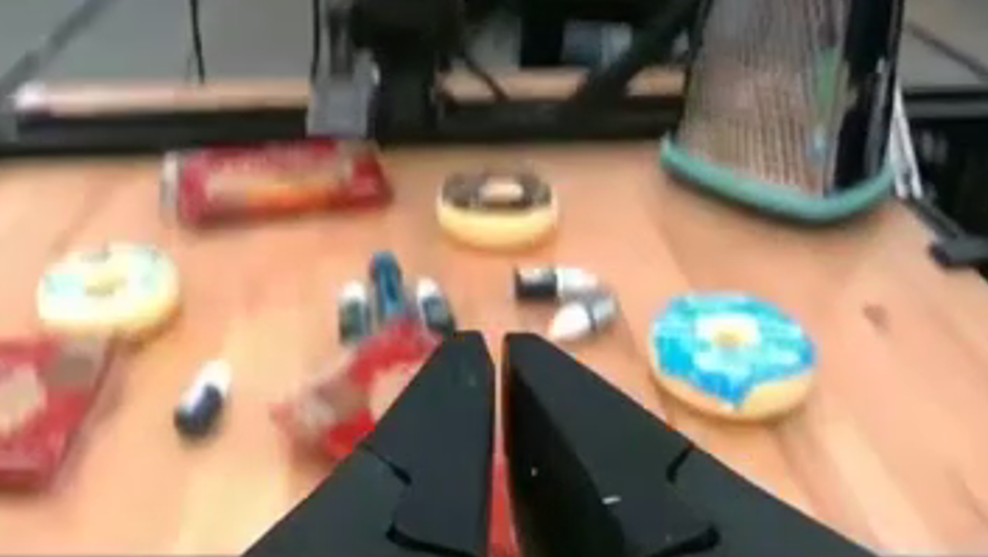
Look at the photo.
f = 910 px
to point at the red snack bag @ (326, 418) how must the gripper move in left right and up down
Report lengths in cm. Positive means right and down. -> (-5.0, 19.3)
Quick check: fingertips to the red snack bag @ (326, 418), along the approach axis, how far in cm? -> 28.3
